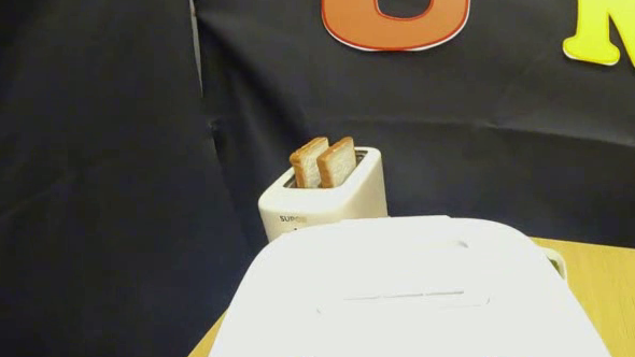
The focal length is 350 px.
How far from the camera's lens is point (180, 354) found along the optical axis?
676 millimetres

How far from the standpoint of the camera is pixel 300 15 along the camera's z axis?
0.590 m

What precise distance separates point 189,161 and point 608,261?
79.7cm

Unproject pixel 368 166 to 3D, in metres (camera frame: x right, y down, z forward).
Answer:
(0.071, -0.020, 0.481)

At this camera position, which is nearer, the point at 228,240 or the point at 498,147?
the point at 498,147

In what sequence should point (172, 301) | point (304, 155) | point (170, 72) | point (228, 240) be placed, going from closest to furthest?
point (304, 155), point (170, 72), point (172, 301), point (228, 240)

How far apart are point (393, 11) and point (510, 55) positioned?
22.1 centimetres

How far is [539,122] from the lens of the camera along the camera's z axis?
0.501 meters

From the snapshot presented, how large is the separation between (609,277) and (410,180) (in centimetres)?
40.4

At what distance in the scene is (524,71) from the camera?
485mm

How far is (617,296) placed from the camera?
31.0 cm

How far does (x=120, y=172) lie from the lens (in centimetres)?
56.9

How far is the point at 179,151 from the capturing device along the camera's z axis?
65.5 centimetres

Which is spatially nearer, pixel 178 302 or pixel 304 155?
pixel 304 155

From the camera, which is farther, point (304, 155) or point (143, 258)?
point (143, 258)

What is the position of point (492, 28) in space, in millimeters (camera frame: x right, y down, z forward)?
(269, -307, 483)

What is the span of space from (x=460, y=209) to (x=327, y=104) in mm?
338

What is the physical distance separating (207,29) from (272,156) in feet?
1.145

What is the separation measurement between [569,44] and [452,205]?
1.365 feet

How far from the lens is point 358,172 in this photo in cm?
45.9

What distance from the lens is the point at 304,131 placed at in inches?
26.23

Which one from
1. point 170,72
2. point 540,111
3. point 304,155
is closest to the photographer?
point 304,155

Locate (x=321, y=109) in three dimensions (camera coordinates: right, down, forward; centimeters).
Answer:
(0.2, -14.8, 63.8)
